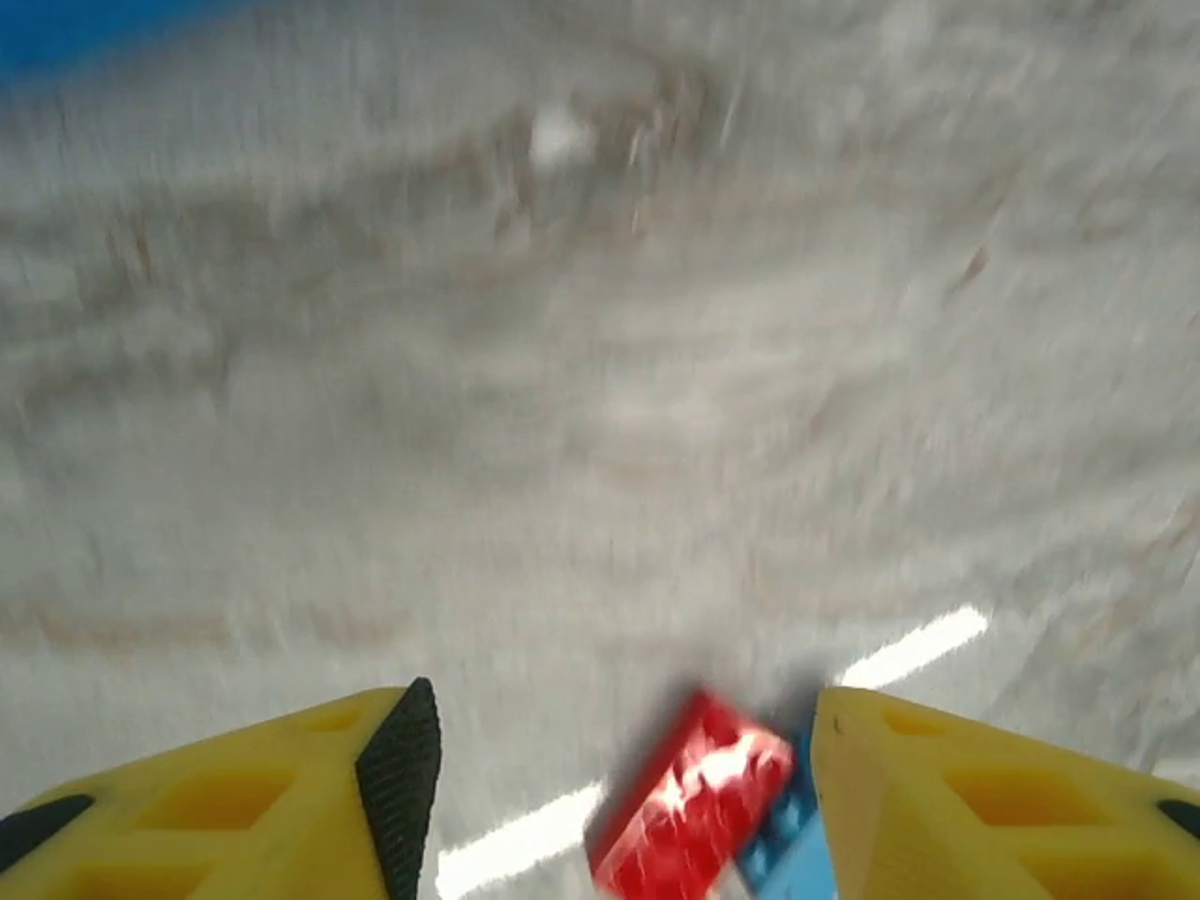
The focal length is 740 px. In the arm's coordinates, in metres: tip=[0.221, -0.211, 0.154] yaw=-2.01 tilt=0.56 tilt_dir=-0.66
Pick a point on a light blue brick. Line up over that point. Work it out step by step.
Light blue brick: at (779, 861)
Where the gripper would land: (559, 608)
Gap right in the picture ≈ 0.061 m
Gap up in the picture ≈ -0.069 m
Picture right, in the arm's axes = (cos(yaw), sin(yaw)) = (cos(-2.01), sin(-2.01)) = (-0.425, -0.905)
Picture up, in the arm's axes = (-sin(yaw), cos(yaw)) = (0.905, -0.425)
Move = gap right × picture right + gap up × picture up = 0.061 × (-0.425, -0.905) + (-0.069) × (0.905, -0.425) = (-0.088, -0.026) m
Target = tip + move = (0.221, -0.211) + (-0.088, -0.026) = (0.133, -0.237) m
Distance to move = √((-0.088)² + (-0.026)²) = 0.092 m
Lined up already (within 0.02 m)? 0.092 ≥ 0.02, so no
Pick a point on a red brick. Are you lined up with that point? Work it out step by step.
Red brick: at (692, 812)
Where the gripper would land: (559, 608)
Gap right in the picture ≈ 0.038 m
Gap up in the picture ≈ -0.057 m
Picture right, in the arm's axes = (cos(yaw), sin(yaw)) = (cos(-2.01), sin(-2.01)) = (-0.425, -0.905)
Picture up, in the arm's axes = (-sin(yaw), cos(yaw)) = (0.905, -0.425)
Move = gap right × picture right + gap up × picture up = 0.038 × (-0.425, -0.905) + (-0.057) × (0.905, -0.425) = (-0.068, -0.010) m
Target = tip + move = (0.221, -0.211) + (-0.068, -0.010) = (0.153, -0.221) m
Distance to move = √((-0.068)² + (-0.010)²) = 0.069 m
Lined up (within 0.02 m)? 0.069 ≥ 0.02, so no
